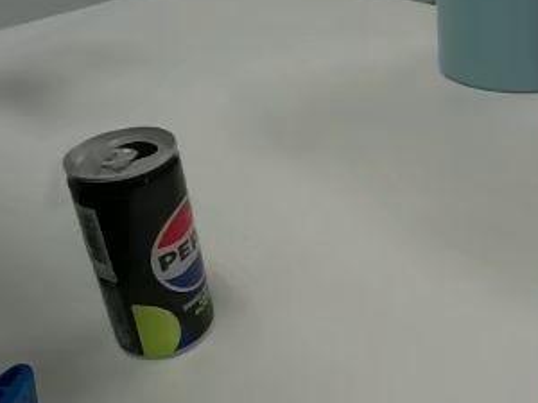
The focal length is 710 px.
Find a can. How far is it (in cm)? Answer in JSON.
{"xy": [144, 244], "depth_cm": 31.6}
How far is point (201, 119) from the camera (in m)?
0.610
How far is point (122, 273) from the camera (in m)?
0.322
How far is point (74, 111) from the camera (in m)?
0.661
